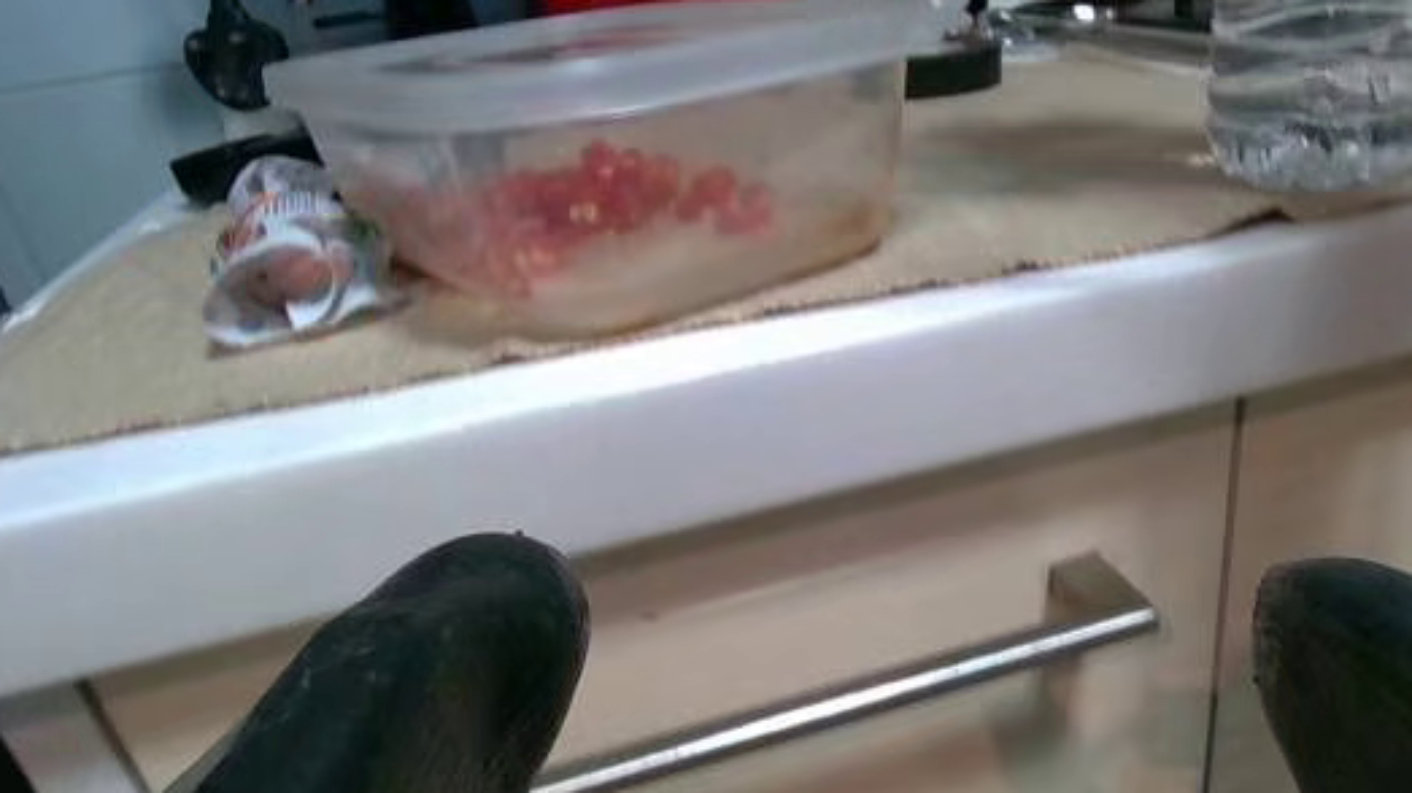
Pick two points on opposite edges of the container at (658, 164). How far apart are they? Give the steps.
Actual size ≈ 13.9 cm
Endpoints: (357, 209), (900, 129)
Size in the image = sqrt((900 - 357)^2 + (209 - 129)^2) = 549 px
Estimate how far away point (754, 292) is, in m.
0.256
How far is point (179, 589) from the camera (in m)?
0.207
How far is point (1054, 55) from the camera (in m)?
0.562
